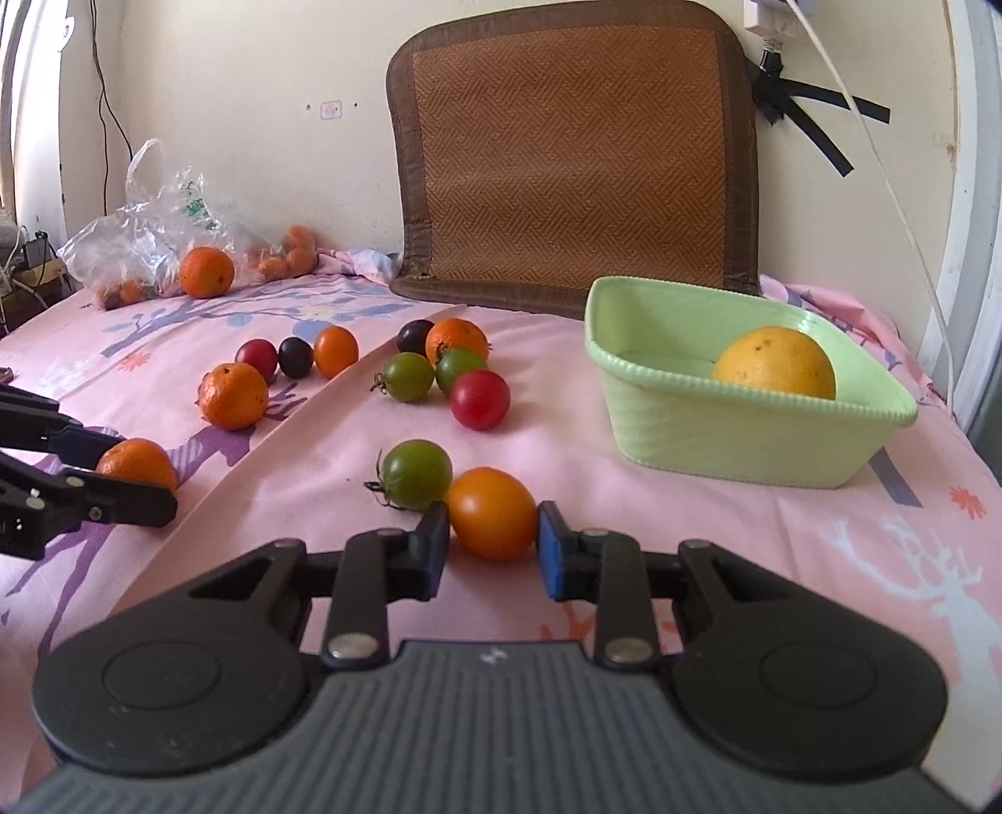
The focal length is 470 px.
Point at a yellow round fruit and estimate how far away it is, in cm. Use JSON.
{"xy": [781, 360], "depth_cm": 17.4}
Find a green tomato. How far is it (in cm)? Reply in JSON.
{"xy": [457, 360], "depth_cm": 24.8}
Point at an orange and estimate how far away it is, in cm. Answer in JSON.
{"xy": [231, 391], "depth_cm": 21.5}
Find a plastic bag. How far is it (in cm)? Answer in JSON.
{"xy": [130, 252], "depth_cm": 47.2}
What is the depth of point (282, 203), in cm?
56.9
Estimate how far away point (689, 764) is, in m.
0.04
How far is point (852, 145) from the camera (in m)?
0.32
